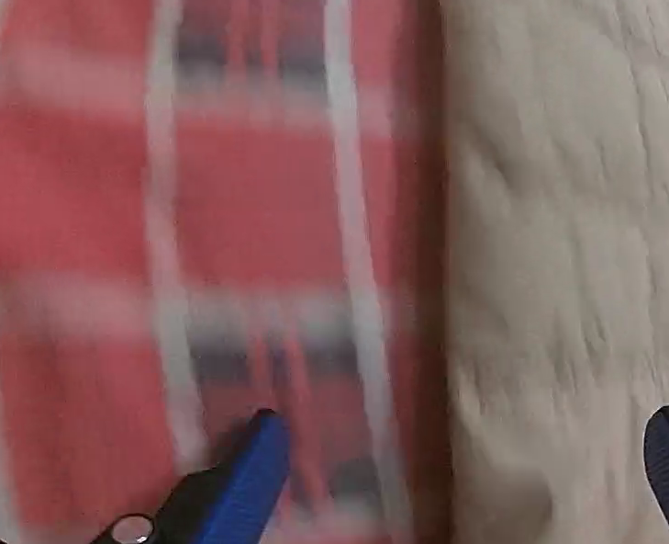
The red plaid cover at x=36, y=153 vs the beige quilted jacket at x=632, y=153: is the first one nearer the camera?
Yes

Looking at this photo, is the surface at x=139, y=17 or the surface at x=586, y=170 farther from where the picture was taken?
surface at x=586, y=170

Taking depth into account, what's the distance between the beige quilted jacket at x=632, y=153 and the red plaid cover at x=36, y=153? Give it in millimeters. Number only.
175

